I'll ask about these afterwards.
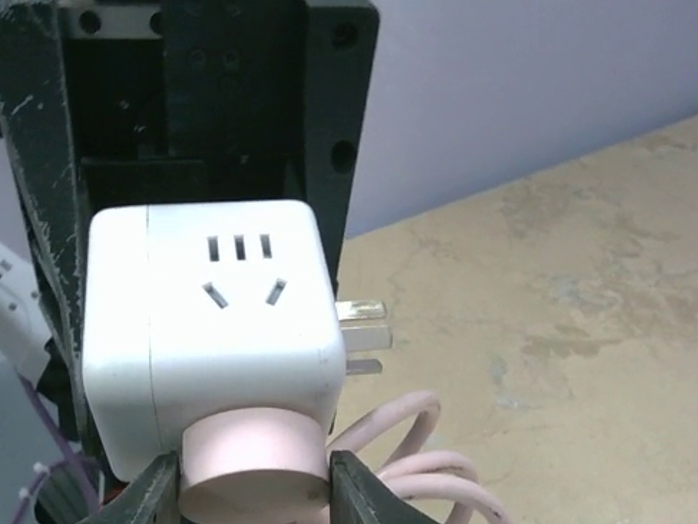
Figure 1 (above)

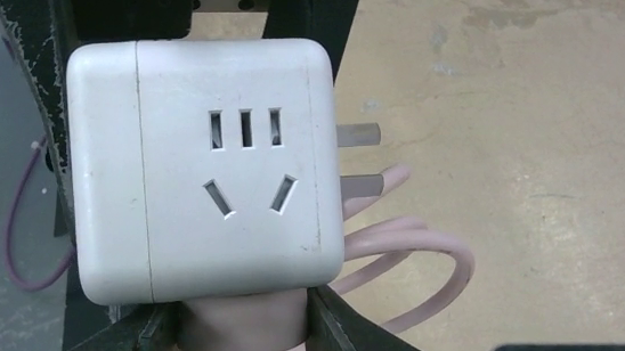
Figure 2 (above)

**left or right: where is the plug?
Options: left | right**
left

